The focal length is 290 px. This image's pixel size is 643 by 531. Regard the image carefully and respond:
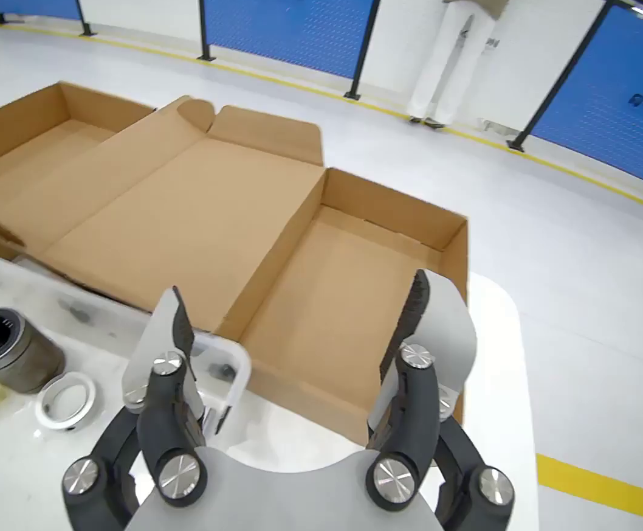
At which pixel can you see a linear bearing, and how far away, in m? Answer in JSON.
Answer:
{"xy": [10, 348], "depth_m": 0.185}

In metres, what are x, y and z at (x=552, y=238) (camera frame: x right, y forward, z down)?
(1.380, 1.809, -0.157)

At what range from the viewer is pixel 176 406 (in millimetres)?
73

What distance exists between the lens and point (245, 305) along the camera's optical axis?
285 millimetres

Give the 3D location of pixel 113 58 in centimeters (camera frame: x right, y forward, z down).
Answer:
(-164.0, 218.2, -163.9)

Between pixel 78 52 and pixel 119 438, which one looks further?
pixel 78 52

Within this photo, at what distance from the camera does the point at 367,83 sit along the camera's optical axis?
2567 millimetres

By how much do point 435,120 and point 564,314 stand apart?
171.8cm

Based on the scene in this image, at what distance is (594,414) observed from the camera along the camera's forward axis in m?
1.13

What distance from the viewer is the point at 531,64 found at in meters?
2.20

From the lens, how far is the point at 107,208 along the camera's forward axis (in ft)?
1.02

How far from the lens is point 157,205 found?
325 millimetres

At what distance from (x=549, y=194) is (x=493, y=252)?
0.98m

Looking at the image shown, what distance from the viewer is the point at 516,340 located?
1.244ft

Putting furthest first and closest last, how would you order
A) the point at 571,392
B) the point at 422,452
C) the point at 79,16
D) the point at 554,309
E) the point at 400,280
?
the point at 79,16 → the point at 554,309 → the point at 571,392 → the point at 400,280 → the point at 422,452

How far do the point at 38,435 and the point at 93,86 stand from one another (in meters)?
2.53

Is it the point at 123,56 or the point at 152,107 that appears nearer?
the point at 152,107

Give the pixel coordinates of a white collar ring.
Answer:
(67,399)

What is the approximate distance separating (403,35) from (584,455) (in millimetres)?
2750

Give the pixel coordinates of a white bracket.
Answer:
(223, 368)
